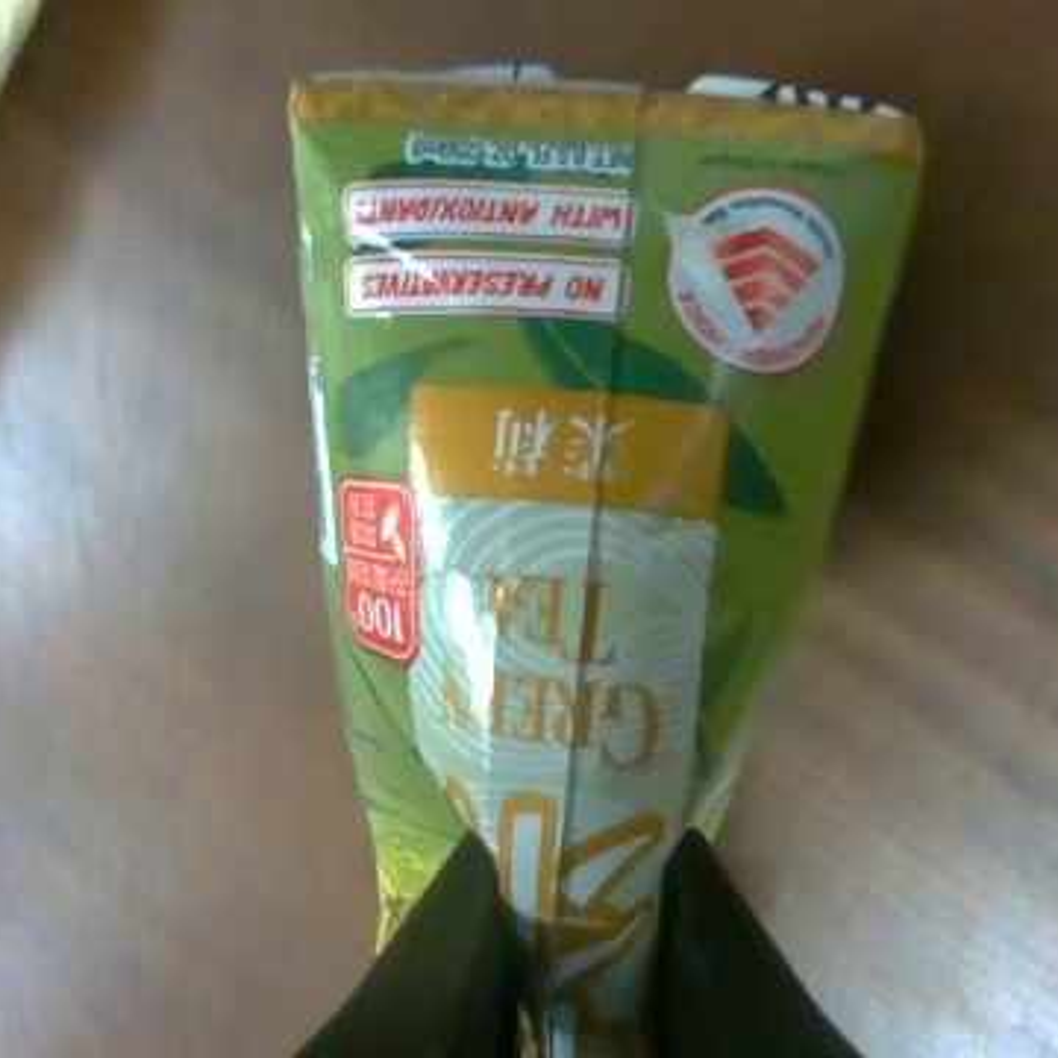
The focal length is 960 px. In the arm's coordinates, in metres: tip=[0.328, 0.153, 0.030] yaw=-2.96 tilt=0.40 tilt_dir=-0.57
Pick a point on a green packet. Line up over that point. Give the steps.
Green packet: at (603, 254)
Spot straight below the gripper: (577, 875)
Offset right in the picture ≈ 0.008 m
Offset up in the picture ≈ 0.058 m
Picture right, in the arm's axes = (cos(yaw), sin(yaw)) = (cos(-2.96), sin(-2.96)) = (-0.984, -0.181)
Picture up, in the arm's axes = (-sin(yaw), cos(yaw)) = (0.181, -0.984)
Move = offset right × picture right + offset up × picture up = 0.008 × (-0.984, -0.181) + 0.058 × (0.181, -0.984) = (0.003, -0.059) m
Target = tip + move = (0.328, 0.153) + (0.003, -0.059) = (0.331, 0.094) m
Length of the move = √(0.003² + (-0.059)²) = 0.059 m
Lined up before moving (within 0.02 m)? 0.059 ≥ 0.02, so no
